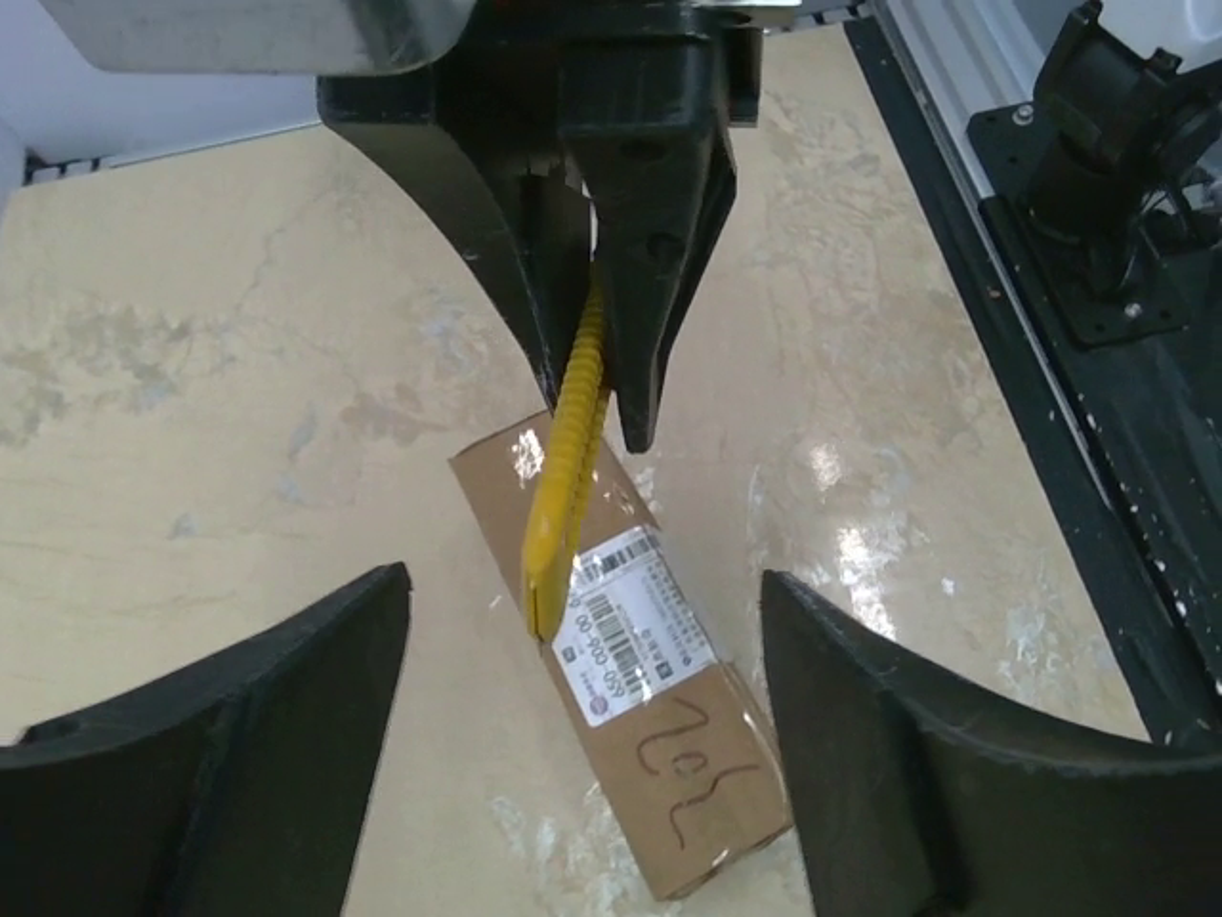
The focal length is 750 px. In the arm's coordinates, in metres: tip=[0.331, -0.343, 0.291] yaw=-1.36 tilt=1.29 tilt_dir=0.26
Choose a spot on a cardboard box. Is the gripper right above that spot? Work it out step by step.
Cardboard box: at (676, 736)
Where the gripper would land: (588, 596)
Error right in the picture: about 0.004 m
Error up in the picture: about -0.010 m
Picture right, in the arm's axes = (cos(yaw), sin(yaw)) = (cos(-1.36), sin(-1.36)) = (0.209, -0.978)
Picture up, in the arm's axes = (-sin(yaw), cos(yaw)) = (0.978, 0.209)
Move = error right * picture right + error up * picture up = 0.004 * (0.209, -0.978) + (-0.010) * (0.978, 0.209) = (-0.009, -0.006) m
Target = tip + move = (0.331, -0.343) + (-0.009, -0.006) = (0.322, -0.349) m
Distance to move = sqrt((-0.009)^2 + (-0.006)^2) = 0.011 m
Lined up (within 0.02 m)? 0.011 < 0.02, so yes
